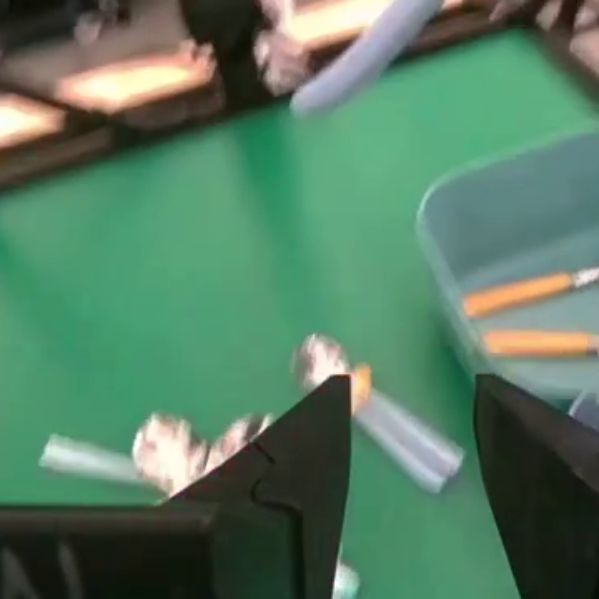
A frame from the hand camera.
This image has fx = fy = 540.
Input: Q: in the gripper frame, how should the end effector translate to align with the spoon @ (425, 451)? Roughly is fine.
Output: Go 4 centimetres right and 18 centimetres down.
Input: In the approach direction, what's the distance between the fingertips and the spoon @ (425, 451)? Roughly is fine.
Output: 24 centimetres.
